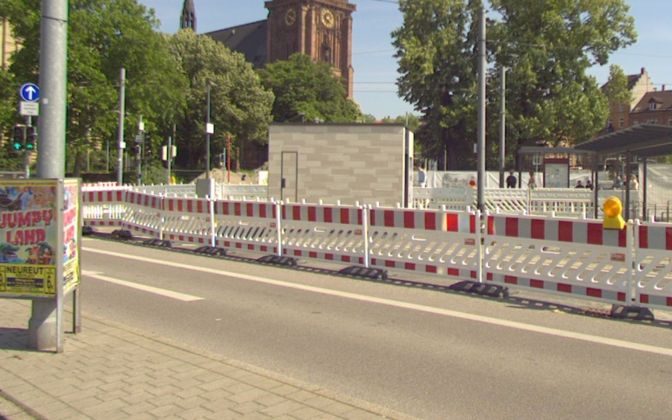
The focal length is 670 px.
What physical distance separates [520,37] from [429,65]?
25.9ft

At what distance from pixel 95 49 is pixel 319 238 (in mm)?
54936

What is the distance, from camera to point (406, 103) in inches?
2318

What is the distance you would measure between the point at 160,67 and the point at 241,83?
10.0 meters

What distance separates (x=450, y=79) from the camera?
55.9 meters

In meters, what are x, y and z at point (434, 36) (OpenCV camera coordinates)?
(8.66, -14.74, 56.95)

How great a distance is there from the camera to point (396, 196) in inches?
690

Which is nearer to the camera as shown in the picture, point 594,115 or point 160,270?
point 160,270

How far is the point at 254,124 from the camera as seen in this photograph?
72.6 metres

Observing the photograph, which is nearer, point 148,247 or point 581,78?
point 148,247

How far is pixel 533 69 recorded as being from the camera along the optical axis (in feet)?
181

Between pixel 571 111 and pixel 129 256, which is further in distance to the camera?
pixel 571 111

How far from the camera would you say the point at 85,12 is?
6327 cm

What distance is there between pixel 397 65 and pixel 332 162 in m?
41.1

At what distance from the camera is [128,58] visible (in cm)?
6091

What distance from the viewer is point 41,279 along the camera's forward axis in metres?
9.88

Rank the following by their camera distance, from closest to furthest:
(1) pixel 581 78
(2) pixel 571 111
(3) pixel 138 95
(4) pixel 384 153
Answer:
(4) pixel 384 153
(2) pixel 571 111
(1) pixel 581 78
(3) pixel 138 95

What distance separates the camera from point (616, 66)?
55.6 m

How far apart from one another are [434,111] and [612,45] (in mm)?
15950

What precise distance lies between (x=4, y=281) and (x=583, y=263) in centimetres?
1008

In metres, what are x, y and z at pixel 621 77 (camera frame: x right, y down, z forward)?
(24.98, -11.18, 55.52)

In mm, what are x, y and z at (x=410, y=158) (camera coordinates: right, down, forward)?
(2215, -1456, 19343)

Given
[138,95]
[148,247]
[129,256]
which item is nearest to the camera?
[129,256]
